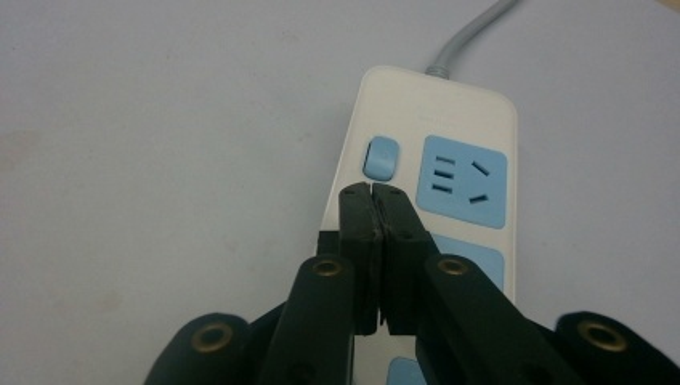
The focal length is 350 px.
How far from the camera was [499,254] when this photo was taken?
0.122 meters

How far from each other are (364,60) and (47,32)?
0.565 feet

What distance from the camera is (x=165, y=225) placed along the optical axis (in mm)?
147

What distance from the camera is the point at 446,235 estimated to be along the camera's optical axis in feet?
0.405

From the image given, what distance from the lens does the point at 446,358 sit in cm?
6.1

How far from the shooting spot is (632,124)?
194 mm

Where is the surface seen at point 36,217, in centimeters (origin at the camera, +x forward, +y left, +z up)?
(14.4, 12.6, -1.1)

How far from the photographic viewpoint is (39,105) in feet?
0.547

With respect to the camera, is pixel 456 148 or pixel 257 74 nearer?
pixel 456 148

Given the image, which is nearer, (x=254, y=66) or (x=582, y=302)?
(x=582, y=302)

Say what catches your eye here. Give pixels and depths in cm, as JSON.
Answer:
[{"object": "white power strip", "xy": [433, 137], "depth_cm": 14.1}]

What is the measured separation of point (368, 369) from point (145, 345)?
0.274 ft

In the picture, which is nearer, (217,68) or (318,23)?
(217,68)

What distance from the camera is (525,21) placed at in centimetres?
22.3

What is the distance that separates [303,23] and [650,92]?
210 millimetres

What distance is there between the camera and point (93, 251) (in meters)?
0.140

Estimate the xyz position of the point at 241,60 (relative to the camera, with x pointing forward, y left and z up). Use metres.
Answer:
(0.190, 0.053, 0.072)
